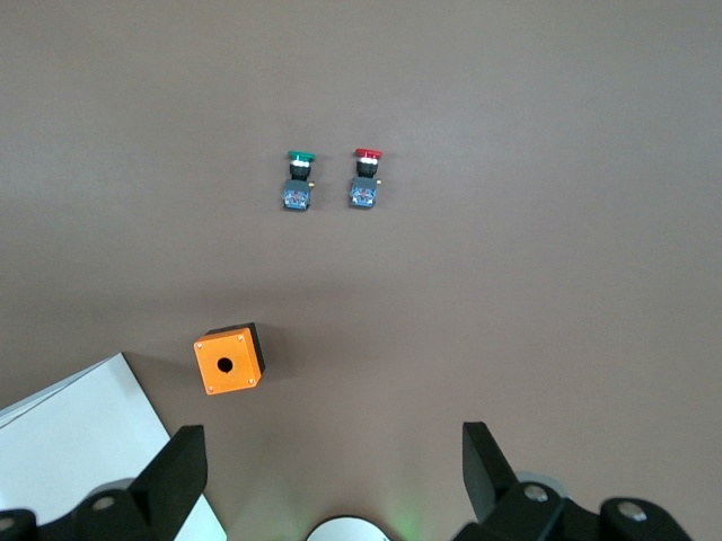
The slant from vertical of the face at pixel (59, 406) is 3°.
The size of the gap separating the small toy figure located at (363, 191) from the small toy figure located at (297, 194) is 5.1 centimetres.
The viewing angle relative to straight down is 9°.
